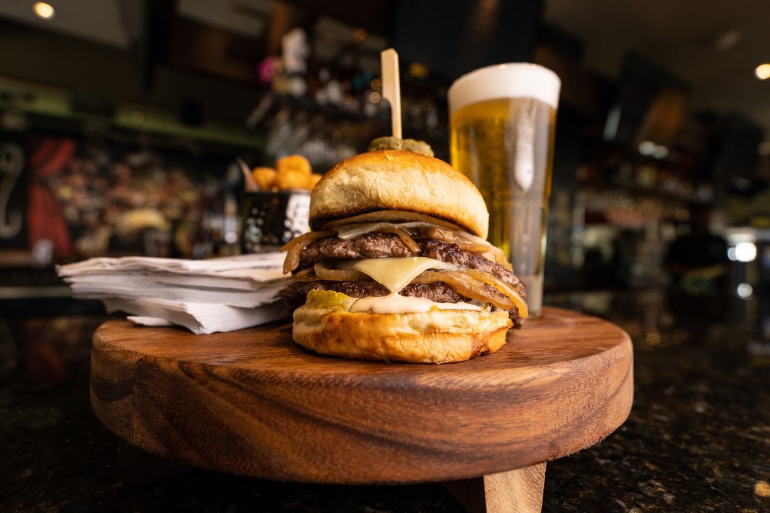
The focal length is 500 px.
Q: Can the hand, opened 11cm, get around the glass of beer near <510, 157>?
A: yes
Q: Is the beef patty near <377, 291> or is the glass of beer near <510, 157> the farther one from the camera?
A: Of the beef patty near <377, 291> and the glass of beer near <510, 157>, the more distant from the viewpoint is the glass of beer.
Q: How much length does the bottom bun near <402, 333> have? No need to be exact.
A: Taking its longest dimension, the bottom bun near <402, 333> measures about 9cm.
Q: What's larger, the glass of beer near <510, 157> or the beef patty near <377, 291>?
A: For the glass of beer near <510, 157> versus the beef patty near <377, 291>, the larger object is the glass of beer.
Q: How far is the bottom bun near <402, 333> from me, looking through this camera? No need to be exact.
A: From the viewpoint of this photo, the bottom bun near <402, 333> is 21cm away.
